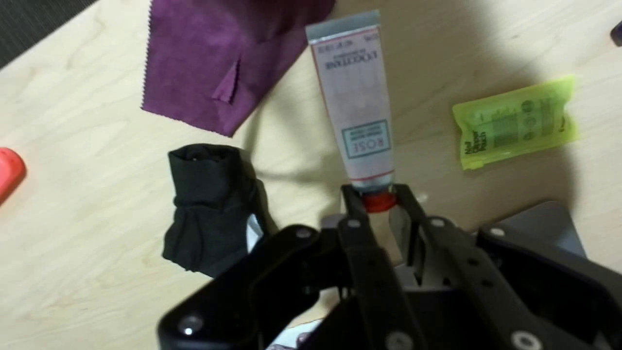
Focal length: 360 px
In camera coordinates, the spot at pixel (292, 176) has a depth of 351 mm.
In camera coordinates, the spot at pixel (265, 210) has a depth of 366 mm.
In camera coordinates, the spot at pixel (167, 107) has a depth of 329 mm.
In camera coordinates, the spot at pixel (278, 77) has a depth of 313 mm.
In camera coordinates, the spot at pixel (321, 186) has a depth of 351 mm.
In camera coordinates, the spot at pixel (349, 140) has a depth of 147 mm.
